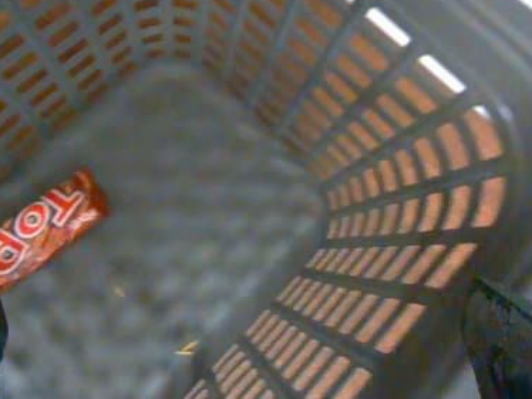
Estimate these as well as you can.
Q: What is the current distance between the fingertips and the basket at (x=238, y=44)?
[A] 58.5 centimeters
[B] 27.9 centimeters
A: B
